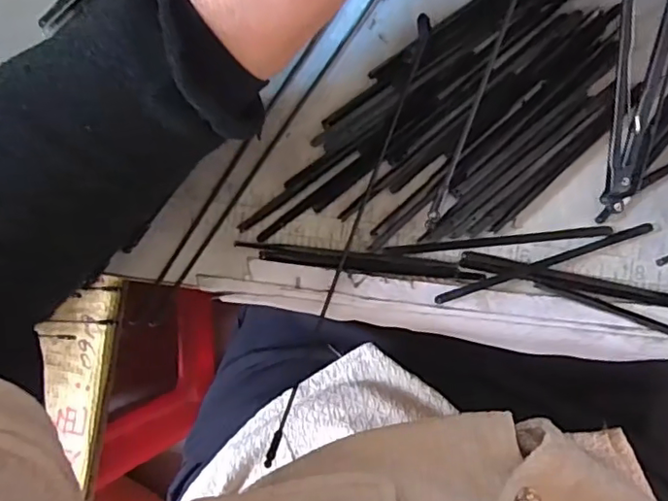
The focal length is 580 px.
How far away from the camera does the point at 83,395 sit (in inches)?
19.15

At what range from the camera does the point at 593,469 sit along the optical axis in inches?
9.46

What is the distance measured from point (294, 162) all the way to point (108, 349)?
0.311 m

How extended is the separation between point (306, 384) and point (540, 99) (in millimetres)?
230

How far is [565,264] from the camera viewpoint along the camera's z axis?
0.256 metres

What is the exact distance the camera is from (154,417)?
27.97 inches

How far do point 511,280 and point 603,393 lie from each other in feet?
0.713

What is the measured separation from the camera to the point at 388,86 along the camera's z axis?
259mm

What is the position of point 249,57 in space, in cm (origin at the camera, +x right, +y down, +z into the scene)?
(-2.7, -6.1, 18.6)

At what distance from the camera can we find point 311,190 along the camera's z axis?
10.30 inches

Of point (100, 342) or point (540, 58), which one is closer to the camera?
point (540, 58)

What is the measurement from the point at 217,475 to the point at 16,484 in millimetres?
220

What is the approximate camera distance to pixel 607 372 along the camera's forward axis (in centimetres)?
41.8

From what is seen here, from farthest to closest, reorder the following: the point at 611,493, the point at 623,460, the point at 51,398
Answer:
the point at 51,398
the point at 623,460
the point at 611,493

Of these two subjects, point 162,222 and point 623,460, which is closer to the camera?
point 162,222

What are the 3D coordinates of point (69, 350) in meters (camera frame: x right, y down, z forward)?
(-0.220, 0.083, 0.490)

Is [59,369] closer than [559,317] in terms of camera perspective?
No

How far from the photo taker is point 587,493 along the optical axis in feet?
0.768

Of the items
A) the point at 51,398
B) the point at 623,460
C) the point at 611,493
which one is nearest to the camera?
the point at 611,493

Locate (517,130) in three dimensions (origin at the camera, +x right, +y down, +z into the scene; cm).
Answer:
(8.0, -5.3, 25.5)

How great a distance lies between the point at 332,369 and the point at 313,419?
0.043 metres

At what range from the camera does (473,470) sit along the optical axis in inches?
9.48

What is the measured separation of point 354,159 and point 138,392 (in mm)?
611
